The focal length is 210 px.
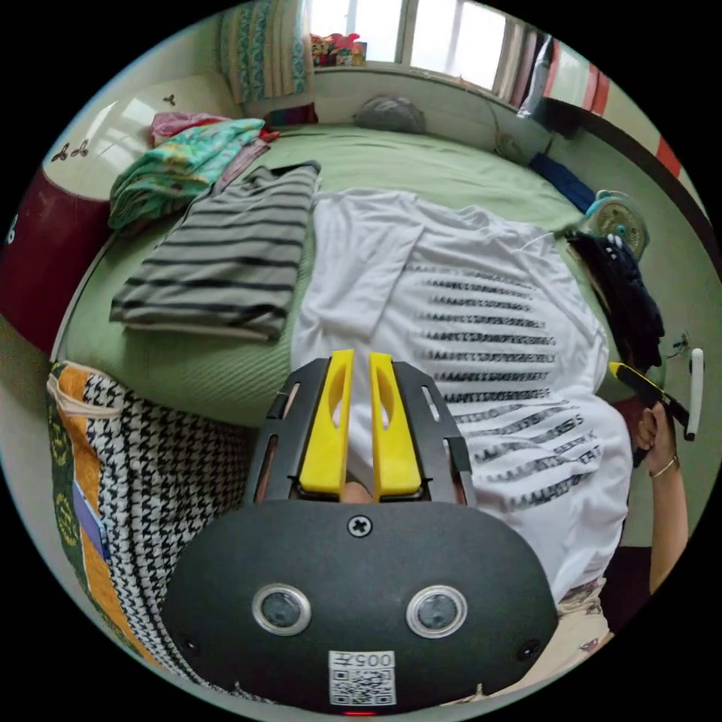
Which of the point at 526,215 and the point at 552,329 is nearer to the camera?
the point at 552,329

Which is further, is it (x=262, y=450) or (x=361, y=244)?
(x=361, y=244)

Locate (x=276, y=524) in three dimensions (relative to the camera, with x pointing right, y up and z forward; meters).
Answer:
(-0.024, -0.044, 0.045)

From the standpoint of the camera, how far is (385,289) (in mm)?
292

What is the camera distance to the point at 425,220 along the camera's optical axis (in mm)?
354

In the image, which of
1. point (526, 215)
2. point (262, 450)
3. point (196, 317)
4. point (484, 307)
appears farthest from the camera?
point (526, 215)

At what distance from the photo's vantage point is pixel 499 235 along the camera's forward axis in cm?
34.5

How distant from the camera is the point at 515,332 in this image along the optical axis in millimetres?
286

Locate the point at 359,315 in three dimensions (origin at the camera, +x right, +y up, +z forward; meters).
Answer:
(-0.008, 0.066, 0.277)

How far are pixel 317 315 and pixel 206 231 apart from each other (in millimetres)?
264

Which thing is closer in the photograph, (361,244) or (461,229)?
(361,244)

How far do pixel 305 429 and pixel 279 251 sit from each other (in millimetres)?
298

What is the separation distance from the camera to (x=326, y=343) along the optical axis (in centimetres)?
27.1

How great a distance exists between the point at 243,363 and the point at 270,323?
0.07 metres

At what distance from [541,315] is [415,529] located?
0.42 meters

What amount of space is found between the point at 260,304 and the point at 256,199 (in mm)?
251

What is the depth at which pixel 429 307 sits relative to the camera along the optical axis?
0.977 feet

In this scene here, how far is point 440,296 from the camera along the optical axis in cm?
30.2

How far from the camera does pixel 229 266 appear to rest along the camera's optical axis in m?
0.25

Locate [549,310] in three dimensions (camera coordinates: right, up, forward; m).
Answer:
(0.355, 0.104, 0.306)

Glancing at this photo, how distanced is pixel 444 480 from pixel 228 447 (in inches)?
24.78

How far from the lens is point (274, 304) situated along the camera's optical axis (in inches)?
10.06

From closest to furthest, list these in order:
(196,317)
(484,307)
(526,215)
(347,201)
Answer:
(196,317) < (484,307) < (347,201) < (526,215)
